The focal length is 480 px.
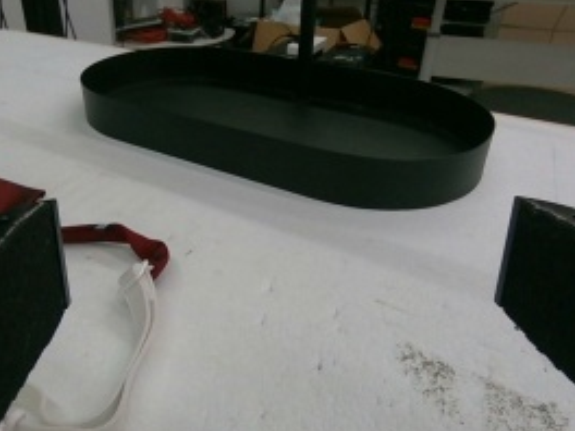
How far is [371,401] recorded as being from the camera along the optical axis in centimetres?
15.6

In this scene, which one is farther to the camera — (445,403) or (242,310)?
(242,310)

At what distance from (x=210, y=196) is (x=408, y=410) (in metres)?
0.148

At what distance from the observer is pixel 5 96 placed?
371 mm

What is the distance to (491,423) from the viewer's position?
6.05 inches

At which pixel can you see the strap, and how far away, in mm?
[138, 340], 165 mm

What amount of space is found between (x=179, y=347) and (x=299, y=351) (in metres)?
0.042

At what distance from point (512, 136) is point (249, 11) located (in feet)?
10.773

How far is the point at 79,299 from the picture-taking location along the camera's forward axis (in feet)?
0.595

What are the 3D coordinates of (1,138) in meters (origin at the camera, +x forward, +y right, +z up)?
(0.301, -0.196, 0.053)

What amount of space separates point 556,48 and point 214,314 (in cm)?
189.4

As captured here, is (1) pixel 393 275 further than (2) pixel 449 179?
No

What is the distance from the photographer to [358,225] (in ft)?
0.803

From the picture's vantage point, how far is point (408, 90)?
36.4cm

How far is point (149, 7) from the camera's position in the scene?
2918 millimetres

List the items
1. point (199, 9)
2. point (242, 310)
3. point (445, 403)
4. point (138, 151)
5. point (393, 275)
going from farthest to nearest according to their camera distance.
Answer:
point (199, 9), point (138, 151), point (393, 275), point (242, 310), point (445, 403)

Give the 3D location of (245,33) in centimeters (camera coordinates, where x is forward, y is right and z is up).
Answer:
(316.7, -29.2, 123.7)

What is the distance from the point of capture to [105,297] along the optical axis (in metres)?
0.184
